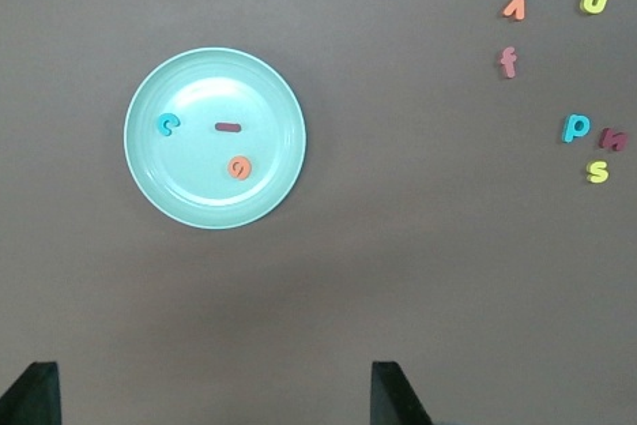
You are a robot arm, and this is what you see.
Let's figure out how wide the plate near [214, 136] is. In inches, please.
7.7 inches
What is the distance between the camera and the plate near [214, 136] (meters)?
0.589 meters
